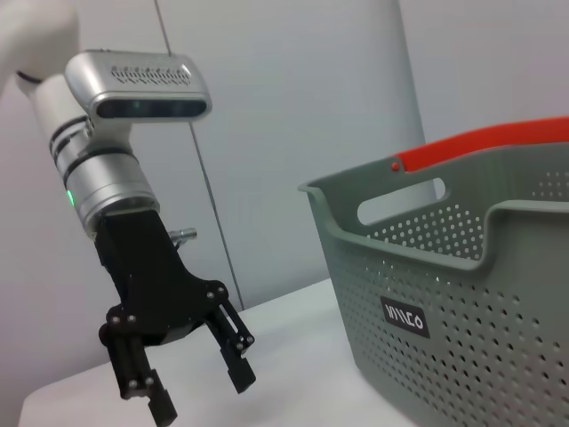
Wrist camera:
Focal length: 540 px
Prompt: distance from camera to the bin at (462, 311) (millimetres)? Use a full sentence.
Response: The depth of the bin at (462, 311) is 322 millimetres.

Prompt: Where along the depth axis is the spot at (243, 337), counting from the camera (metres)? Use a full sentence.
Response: Along the camera's viewing axis, the spot at (243, 337) is 0.439 metres out.

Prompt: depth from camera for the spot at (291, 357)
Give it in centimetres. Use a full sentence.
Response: The depth of the spot at (291, 357) is 62.3 centimetres.

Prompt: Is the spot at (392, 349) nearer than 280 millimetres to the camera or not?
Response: no

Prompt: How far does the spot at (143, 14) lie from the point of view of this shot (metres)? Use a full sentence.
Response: Measured from the camera, the spot at (143, 14) is 0.763 metres away.

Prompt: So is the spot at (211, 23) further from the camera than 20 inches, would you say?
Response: yes

